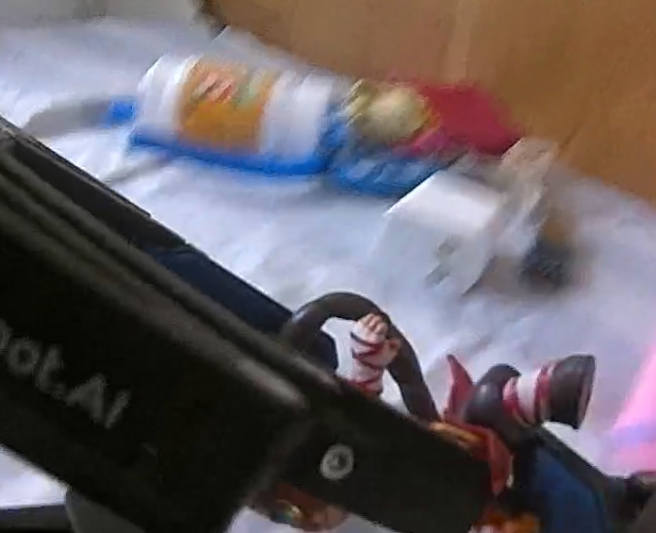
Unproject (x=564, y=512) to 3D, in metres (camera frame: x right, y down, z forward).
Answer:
(0.040, 0.043, 0.111)

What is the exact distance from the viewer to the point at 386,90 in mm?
415

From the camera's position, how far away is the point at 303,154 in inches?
15.13

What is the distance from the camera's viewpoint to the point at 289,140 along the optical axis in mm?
382

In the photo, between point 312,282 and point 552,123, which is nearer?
point 312,282

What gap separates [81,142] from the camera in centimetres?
39.2

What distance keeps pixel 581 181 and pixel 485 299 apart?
0.797 ft

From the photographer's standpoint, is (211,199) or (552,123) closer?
(211,199)

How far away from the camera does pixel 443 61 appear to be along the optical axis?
0.574 meters

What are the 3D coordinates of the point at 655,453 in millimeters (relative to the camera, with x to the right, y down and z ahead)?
(107, 62, 209)

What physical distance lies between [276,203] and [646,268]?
0.693 feet

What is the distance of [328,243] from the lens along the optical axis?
1.079ft

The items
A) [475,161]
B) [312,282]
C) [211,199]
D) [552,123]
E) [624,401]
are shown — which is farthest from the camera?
[552,123]

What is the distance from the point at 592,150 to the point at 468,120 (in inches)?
5.21

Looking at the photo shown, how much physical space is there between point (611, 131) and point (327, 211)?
277 mm

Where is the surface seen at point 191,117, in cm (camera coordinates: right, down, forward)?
(-7.6, -8.3, 38.2)

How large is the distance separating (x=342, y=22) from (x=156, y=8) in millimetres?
283

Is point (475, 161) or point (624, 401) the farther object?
point (475, 161)

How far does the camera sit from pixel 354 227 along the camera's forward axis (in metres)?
0.348

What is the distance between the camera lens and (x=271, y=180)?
383mm

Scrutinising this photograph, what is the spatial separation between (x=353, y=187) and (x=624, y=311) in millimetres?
158

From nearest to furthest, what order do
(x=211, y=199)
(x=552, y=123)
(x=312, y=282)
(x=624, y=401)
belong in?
1. (x=624, y=401)
2. (x=312, y=282)
3. (x=211, y=199)
4. (x=552, y=123)

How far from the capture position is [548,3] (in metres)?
0.499
